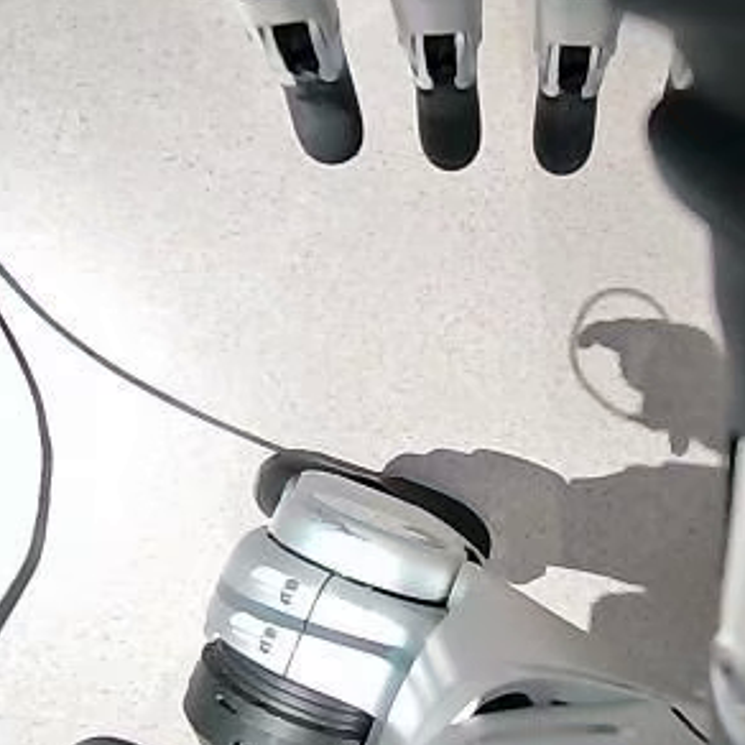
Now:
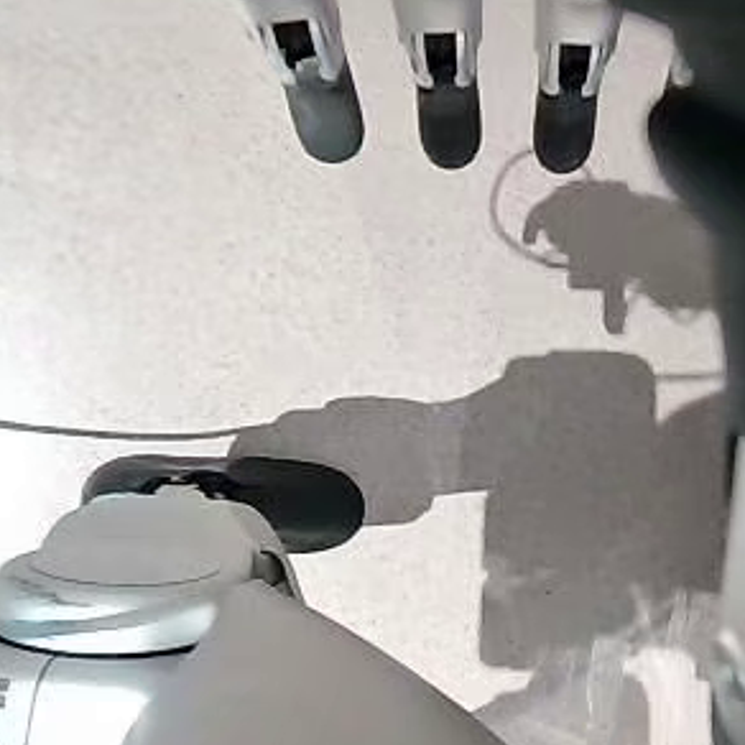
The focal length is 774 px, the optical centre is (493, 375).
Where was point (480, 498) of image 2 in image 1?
[596, 574]
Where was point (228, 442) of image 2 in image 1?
[384, 461]
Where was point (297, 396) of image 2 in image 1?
[451, 434]
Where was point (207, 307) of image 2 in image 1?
[395, 337]
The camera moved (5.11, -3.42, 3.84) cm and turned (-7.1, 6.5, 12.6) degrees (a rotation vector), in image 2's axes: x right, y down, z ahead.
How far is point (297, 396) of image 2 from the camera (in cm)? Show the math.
Same point in image 1: (451, 434)
Lens distortion: small
Corrected for the turn = (451, 434) rotated by (7.1, -6.5, -12.6) degrees = (366, 356)
Parallax in x = 366 - 297 = 69 px
Pixels from centre = 366 - 493 = -127 px
Depth = (focal length * move right - pixels from centre * move ahead) / parallax = (774 * 5.11 - (-127) * 3.84) / 69 = (3955.14 - (-487.68)) / 69 = 4442.82 / 69 = 64.4 cm
